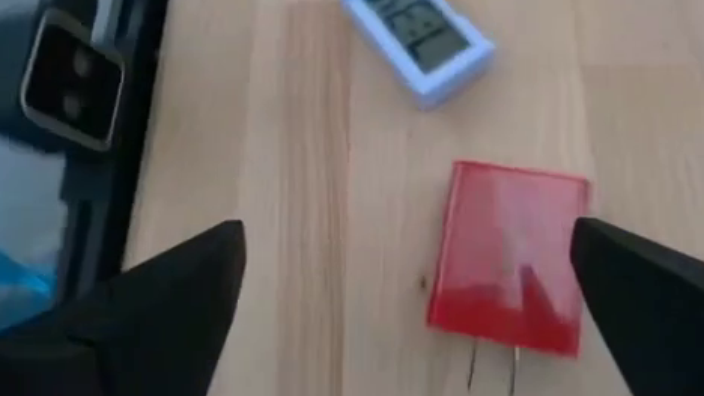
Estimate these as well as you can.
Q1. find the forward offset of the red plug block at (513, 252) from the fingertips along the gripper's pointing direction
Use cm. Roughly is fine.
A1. 4 cm

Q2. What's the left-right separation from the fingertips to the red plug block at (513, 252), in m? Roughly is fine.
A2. 0.03 m right

